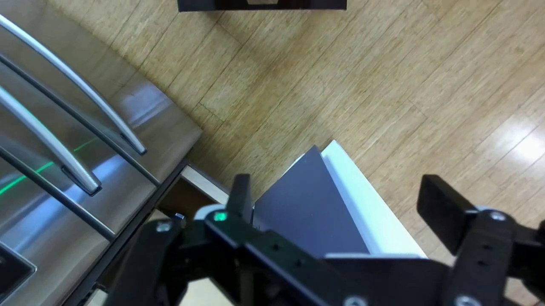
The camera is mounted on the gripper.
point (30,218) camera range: 18.9 in
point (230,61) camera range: 52.5 in
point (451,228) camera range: 5.1 in
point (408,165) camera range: 59.7 in
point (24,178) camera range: 20.3 in
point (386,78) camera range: 54.5 in
